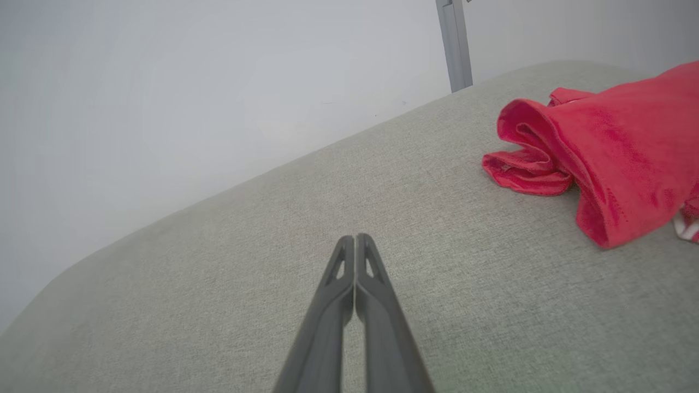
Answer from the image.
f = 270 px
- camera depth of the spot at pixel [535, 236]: 17.8 cm.
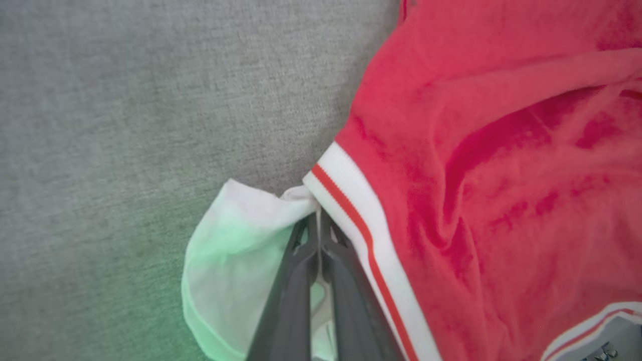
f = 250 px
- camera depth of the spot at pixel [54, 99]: 9.0 cm.
